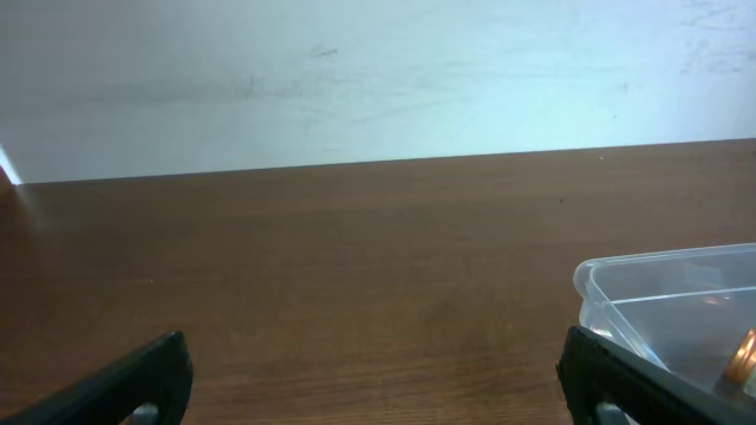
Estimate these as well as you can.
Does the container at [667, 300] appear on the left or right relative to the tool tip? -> Right
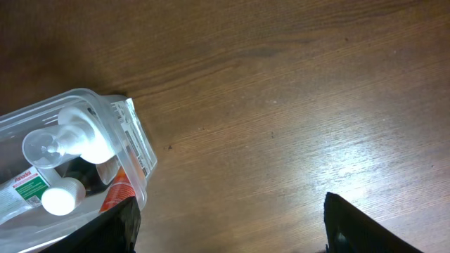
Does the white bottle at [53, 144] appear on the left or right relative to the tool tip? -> Left
